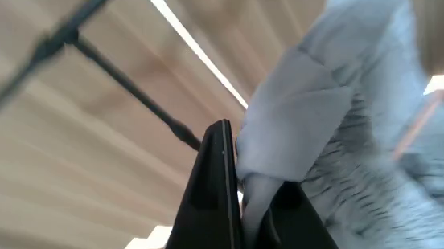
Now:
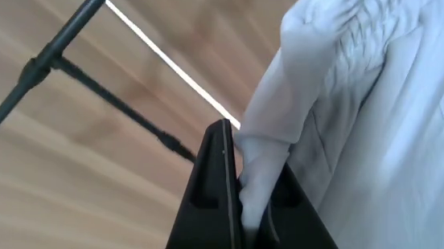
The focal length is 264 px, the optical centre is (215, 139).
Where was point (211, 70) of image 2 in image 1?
[233, 54]
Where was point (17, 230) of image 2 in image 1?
[23, 185]
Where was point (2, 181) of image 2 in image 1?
[11, 139]
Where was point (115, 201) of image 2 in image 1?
[119, 170]
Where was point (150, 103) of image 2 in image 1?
[165, 79]
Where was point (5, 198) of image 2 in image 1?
[12, 155]
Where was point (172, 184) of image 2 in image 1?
[177, 161]
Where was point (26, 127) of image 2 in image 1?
[36, 90]
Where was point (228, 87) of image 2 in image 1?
[249, 74]
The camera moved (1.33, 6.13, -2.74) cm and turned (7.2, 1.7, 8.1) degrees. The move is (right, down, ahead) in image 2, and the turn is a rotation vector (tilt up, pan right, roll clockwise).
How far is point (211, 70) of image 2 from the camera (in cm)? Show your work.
Match in image 1: (233, 54)
Lens distortion: small
Corrected for the turn = (233, 54) rotated by (-7.2, -1.7, -8.1) degrees = (215, 88)
Parallax in y = 88 − 70 = 18 px
Pixels from centre = 88 − 139 = -51 px
Depth = (focal length × move down − pixels from centre × move ahead) / parallax = (264 × 6.13 − (-51) × (-2.74)) / 18 = (1618.32 − 139.74) / 18 = 1478.58 / 18 = 82.1 cm
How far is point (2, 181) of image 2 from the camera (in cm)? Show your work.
Match in image 1: (11, 139)
Lens distortion: small
Corrected for the turn = (11, 139) rotated by (-7.2, -1.7, -8.1) degrees = (-1, 203)
Parallax in y = 203 − 181 = 22 px
Pixels from centre = 203 − 139 = 64 px
Depth = (focal length × move down − pixels from centre × move ahead) / parallax = (264 × 6.13 − 64 × (-2.74)) / 22 = (1618.32 − (-175.36)) / 22 = 1793.68 / 22 = 81.5 cm
